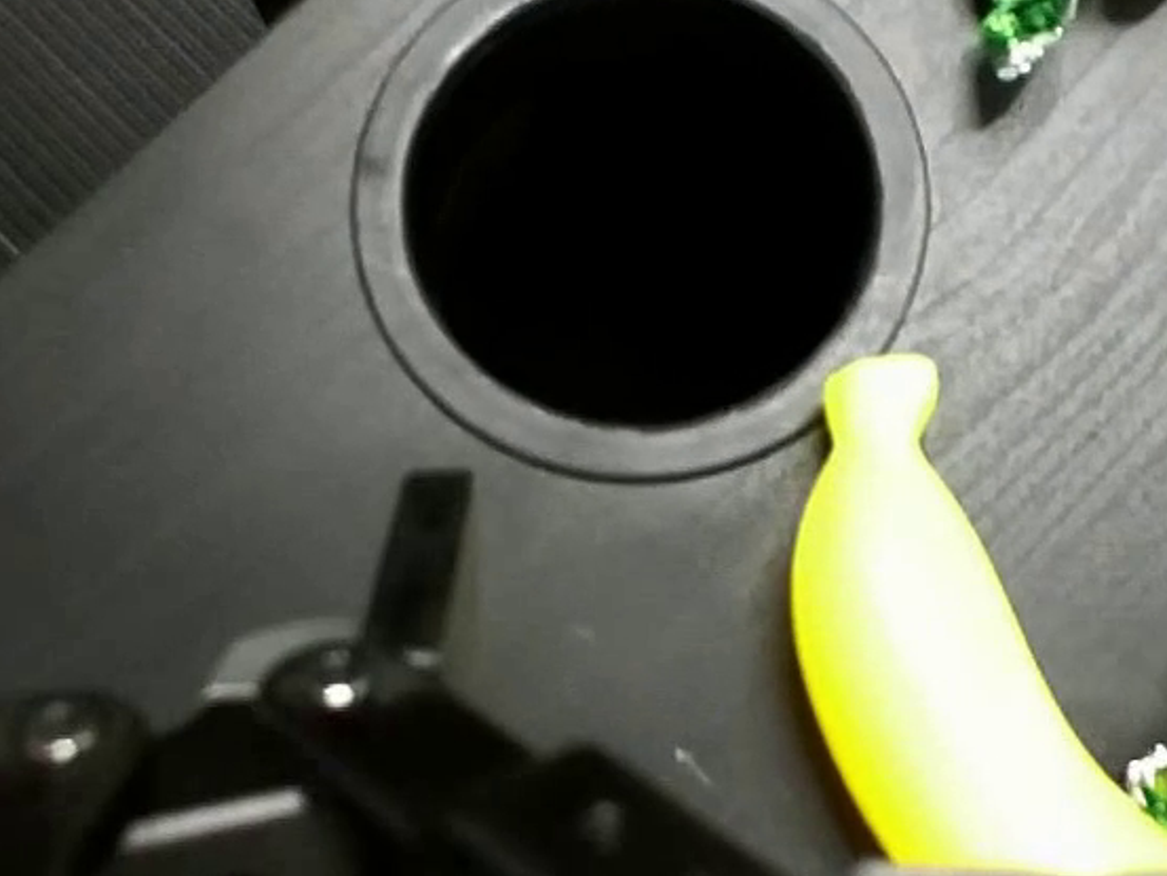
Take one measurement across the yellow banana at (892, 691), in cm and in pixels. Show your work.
Actual span ≈ 3.2 cm
Endpoints: (819, 733), (1018, 622)
Span in pixels = √((1018 - 819)² + (733 - 622)²) = 228 px
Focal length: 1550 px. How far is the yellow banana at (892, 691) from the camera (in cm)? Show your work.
Distance = focal length × actual span / span in pixels = 1550 × 3.2 / 228 = 21.8 cm
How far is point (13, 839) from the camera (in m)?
0.096
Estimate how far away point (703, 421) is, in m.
0.233
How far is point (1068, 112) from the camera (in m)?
0.245
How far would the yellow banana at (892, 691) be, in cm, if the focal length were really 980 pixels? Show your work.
Distance = focal length × actual span / span in pixels = 980 × 3.2 / 228 = 13.8 cm
